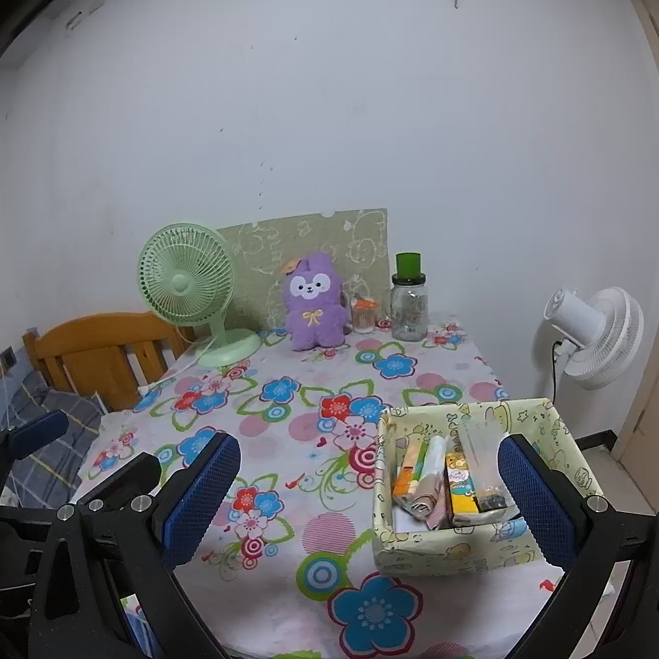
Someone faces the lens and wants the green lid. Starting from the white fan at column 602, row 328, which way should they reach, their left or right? right
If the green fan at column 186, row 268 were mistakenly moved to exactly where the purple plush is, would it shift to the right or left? right
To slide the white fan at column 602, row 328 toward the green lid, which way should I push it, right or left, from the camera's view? left
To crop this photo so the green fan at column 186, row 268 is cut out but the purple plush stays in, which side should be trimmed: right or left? left
